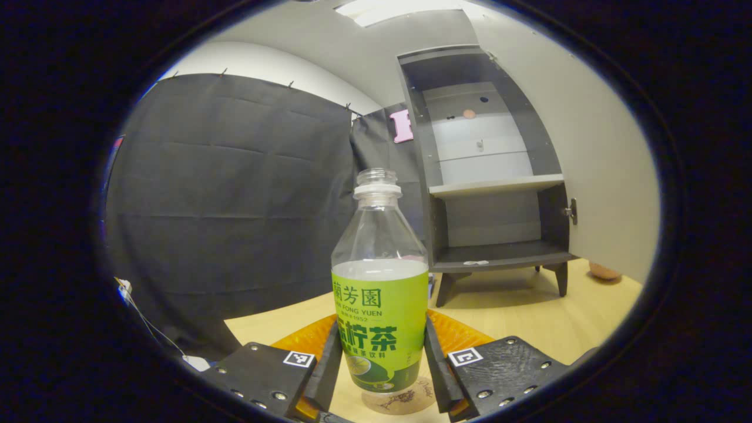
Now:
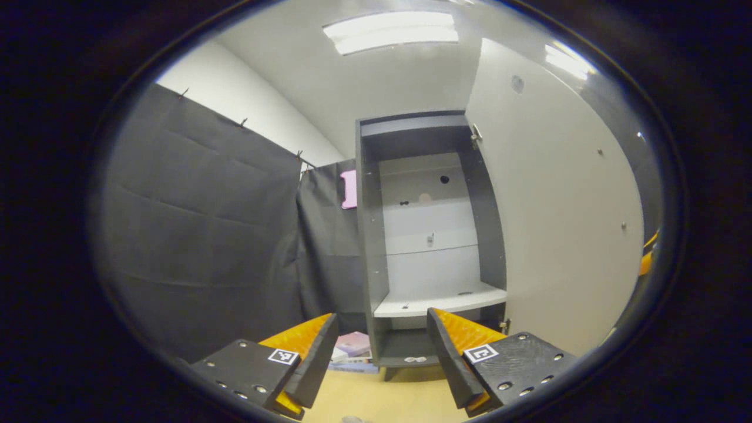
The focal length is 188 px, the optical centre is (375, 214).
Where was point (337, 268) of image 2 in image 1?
hidden
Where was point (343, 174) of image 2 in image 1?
[392, 115]
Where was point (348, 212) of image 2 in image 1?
[400, 145]
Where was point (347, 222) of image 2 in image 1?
[401, 154]
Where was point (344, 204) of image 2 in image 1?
[396, 139]
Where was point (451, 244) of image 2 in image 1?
[500, 149]
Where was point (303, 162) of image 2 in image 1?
[352, 112]
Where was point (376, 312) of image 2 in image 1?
[433, 190]
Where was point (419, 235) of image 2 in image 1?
[469, 141]
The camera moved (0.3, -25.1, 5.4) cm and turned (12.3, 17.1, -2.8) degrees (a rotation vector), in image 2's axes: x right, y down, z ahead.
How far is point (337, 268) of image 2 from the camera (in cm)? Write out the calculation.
Same point in image 1: hidden, so can't triangulate
Depth by eye ≈ 107.6 cm
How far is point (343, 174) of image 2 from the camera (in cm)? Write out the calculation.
Same point in image 1: (392, 115)
Lens distortion: too large to triangulate
Depth by eye ≈ 139.5 cm
